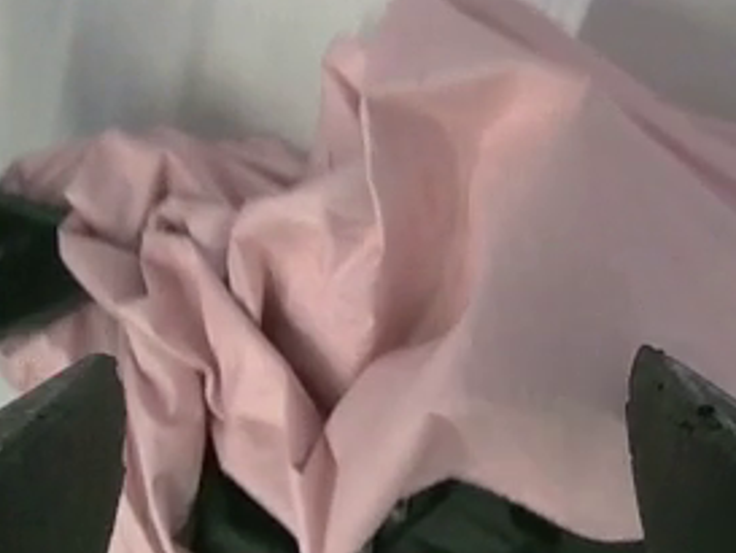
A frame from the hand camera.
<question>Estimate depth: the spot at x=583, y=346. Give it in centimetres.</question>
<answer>19.4</answer>
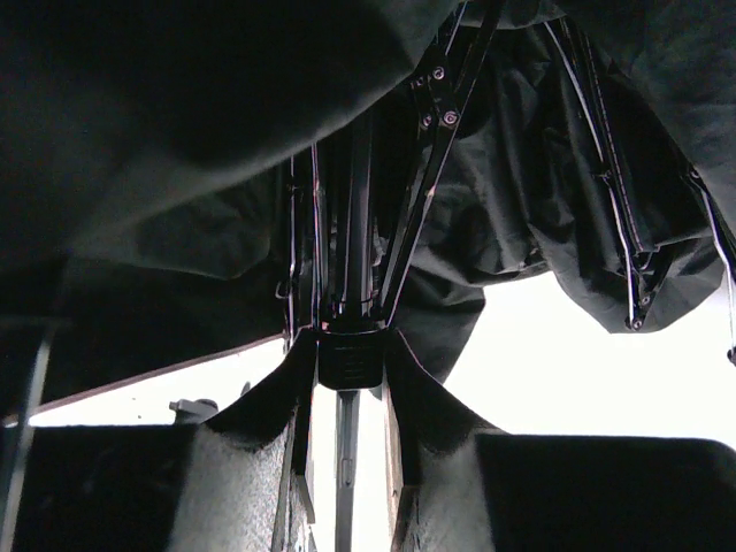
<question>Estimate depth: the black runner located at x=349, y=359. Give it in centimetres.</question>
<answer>12.5</answer>
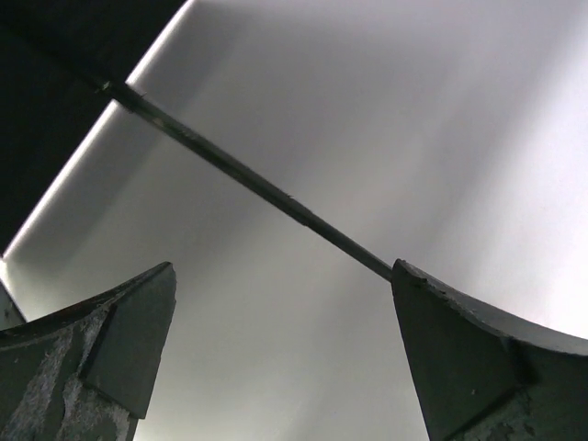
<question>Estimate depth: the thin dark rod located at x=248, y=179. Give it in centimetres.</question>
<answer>37.3</answer>
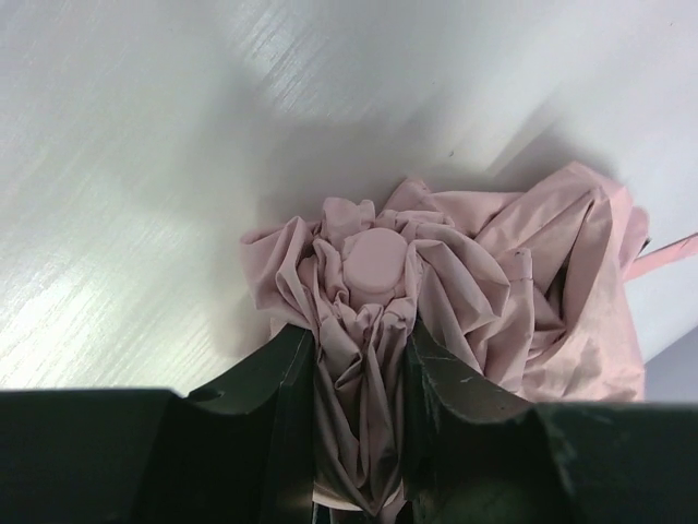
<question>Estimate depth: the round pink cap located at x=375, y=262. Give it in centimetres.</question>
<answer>11.6</answer>
